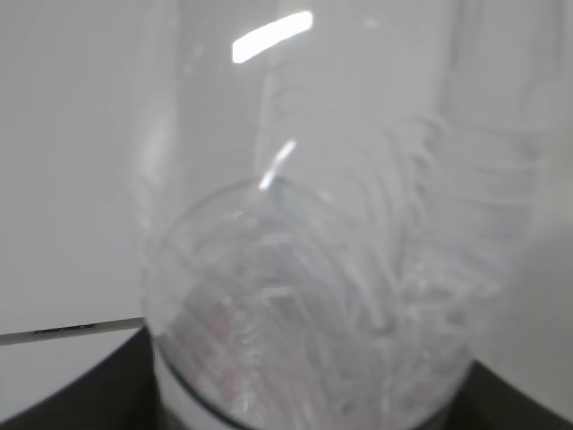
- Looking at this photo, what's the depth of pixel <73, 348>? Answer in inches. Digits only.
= 12.8
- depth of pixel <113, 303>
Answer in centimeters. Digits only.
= 33.5
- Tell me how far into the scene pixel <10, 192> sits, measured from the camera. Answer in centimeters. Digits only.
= 32.2
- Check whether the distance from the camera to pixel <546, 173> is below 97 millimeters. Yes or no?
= No.
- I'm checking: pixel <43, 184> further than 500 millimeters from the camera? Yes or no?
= No.
